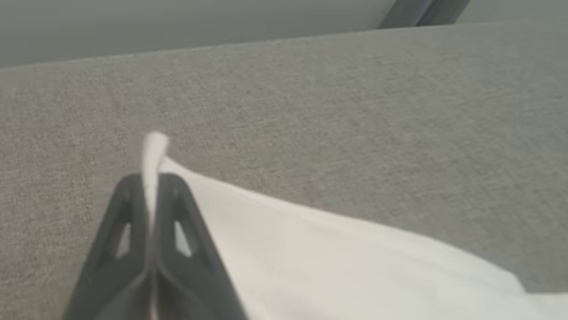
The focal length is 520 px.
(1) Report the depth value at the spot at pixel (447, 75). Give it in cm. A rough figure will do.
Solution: approx. 25 centimeters
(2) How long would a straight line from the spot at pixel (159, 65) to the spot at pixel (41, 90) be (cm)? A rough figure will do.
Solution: approx. 5 centimeters
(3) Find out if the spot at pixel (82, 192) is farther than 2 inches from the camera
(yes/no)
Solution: yes
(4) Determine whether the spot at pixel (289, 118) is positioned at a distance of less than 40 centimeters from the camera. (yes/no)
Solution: yes
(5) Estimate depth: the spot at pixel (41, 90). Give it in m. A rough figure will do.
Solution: approx. 0.17 meters
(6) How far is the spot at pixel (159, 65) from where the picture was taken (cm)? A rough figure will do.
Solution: approx. 19 centimeters
